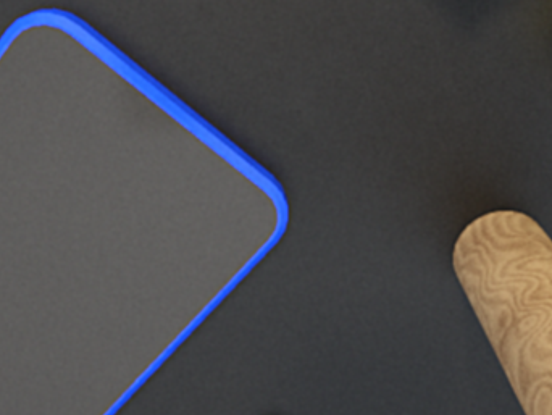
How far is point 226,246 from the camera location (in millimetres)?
168

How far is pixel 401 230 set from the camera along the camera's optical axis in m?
0.175

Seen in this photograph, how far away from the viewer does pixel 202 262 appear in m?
0.169

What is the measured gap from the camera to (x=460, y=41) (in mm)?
159

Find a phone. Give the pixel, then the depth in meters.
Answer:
[13, 293], 0.172 meters

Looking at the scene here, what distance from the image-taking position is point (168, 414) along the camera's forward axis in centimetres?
19.5

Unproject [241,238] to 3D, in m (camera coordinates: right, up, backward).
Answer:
(-0.008, -0.007, -0.167)

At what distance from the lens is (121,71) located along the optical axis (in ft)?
0.503

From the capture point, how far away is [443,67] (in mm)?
161

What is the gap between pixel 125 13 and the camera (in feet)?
0.515
